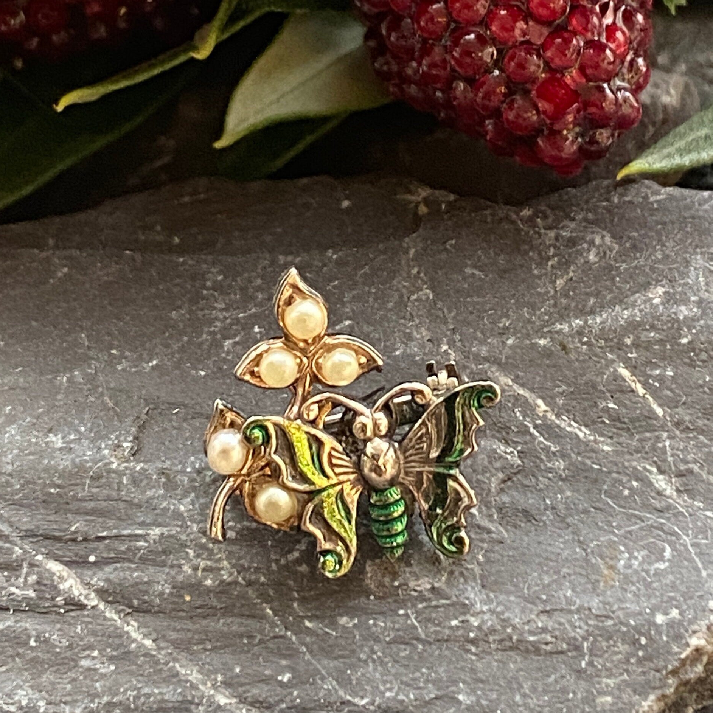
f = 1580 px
Depth reading at the fuzzy grey-green leaf at <305, 76> in centimeters? Use a full sentence. Judging by eye, the fuzzy grey-green leaf at <305, 76> is 13.4 cm from the camera.
I want to know how far the gold leaf motif at <293, 295> is from the camera. Give it in centimeters. Use a full sentence. The camera is separated from the gold leaf motif at <293, 295> by 12.2 cm.
Between the fuzzy grey-green leaf at <305, 76> and the gold leaf motif at <293, 295>, what's the distance in centimeters? Use a full sentence. The segment joining the fuzzy grey-green leaf at <305, 76> and the gold leaf motif at <293, 295> has a length of 2.3 cm.
Let me know the depth of the brooch pin at <345, 443>. Give it in centimeters. Use a full sentence. Measured from the camera, the brooch pin at <345, 443> is 12.9 cm away.
How much is the distance from the brooch pin at <345, 443> to the green leaf at <154, 63> in centimeters? Use a full sentence. The distance of the brooch pin at <345, 443> from the green leaf at <154, 63> is about 3.5 cm.
